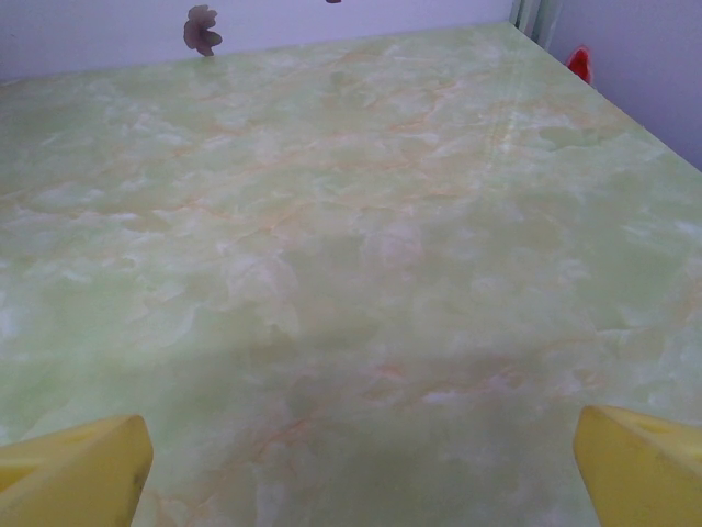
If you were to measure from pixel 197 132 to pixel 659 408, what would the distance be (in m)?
0.311

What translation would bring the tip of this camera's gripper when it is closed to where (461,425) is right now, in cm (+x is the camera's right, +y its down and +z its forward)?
(3.9, 2.5, 7.0)

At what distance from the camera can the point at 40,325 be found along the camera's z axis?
0.650 feet

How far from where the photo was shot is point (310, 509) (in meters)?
0.145

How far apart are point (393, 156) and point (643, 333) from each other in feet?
0.564

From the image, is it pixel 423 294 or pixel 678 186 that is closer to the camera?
pixel 423 294

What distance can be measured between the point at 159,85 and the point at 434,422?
1.140 ft

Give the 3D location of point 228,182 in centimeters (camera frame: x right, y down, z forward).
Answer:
(-7.8, -5.1, 26.6)

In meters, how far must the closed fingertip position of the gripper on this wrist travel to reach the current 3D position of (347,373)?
0.086

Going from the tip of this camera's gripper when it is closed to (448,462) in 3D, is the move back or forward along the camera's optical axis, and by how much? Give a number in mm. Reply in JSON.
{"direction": "forward", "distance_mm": 61}

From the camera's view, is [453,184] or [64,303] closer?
[64,303]

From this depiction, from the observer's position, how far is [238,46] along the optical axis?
0.396 m

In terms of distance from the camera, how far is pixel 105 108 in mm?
334

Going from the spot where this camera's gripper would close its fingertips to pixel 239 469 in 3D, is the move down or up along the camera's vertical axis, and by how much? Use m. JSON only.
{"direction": "down", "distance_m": 0.038}

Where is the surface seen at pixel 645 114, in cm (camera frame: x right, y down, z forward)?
(23.0, -11.8, 33.3)

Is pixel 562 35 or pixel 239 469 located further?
pixel 562 35

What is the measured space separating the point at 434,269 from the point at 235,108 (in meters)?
0.213

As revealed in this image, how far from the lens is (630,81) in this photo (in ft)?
1.122

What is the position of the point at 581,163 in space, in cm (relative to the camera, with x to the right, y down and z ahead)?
(14.6, -6.5, 27.1)

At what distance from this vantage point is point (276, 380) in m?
0.177

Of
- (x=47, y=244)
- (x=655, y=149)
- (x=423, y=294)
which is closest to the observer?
(x=423, y=294)

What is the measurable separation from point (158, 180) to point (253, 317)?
13.1 cm

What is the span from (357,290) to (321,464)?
0.081 metres

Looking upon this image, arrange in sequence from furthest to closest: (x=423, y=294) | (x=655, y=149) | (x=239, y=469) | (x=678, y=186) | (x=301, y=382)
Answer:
1. (x=655, y=149)
2. (x=678, y=186)
3. (x=423, y=294)
4. (x=301, y=382)
5. (x=239, y=469)

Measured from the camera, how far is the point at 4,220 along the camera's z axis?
24.8cm

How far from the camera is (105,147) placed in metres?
0.297

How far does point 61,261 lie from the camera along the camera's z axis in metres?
0.225
